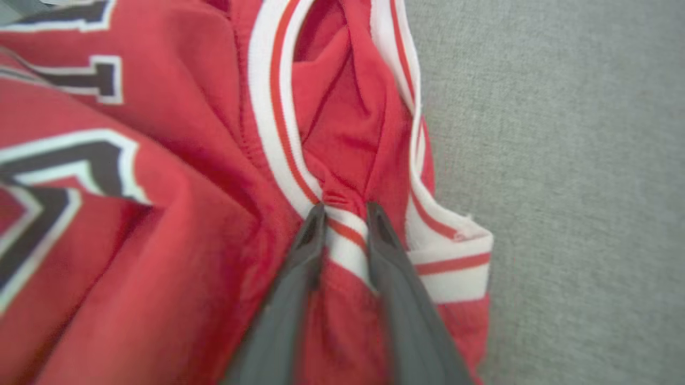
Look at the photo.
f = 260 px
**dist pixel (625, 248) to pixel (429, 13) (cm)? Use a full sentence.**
Pixel (625, 248) and pixel (429, 13) are 10.2 cm apart.

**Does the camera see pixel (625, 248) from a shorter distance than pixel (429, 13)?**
yes

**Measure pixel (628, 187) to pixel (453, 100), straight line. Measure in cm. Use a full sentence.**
Measured in 3D, the distance from pixel (628, 187) to pixel (453, 100) is 6.0 cm.

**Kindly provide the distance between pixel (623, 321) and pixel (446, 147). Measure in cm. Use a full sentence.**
The segment joining pixel (623, 321) and pixel (446, 147) has a length of 7.2 cm.

